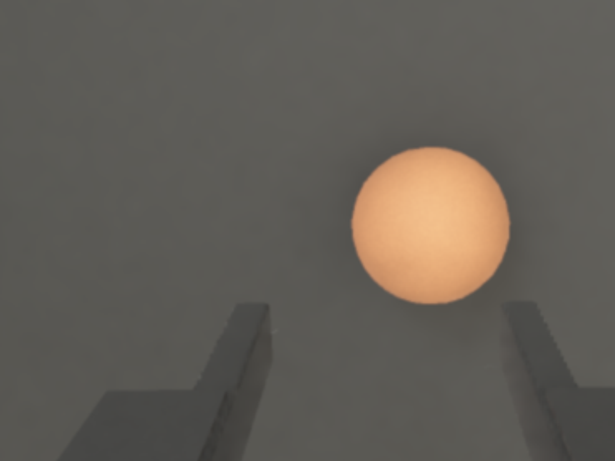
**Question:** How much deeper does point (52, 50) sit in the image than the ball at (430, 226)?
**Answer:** about 0.070 m

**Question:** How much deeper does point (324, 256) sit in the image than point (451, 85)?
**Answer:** about 0.036 m

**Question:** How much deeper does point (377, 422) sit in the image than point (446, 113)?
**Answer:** about 0.048 m

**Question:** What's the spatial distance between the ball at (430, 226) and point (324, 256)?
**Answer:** about 0.064 m

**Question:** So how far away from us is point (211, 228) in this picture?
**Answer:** about 0.237 m

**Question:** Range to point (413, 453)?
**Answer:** about 0.240 m

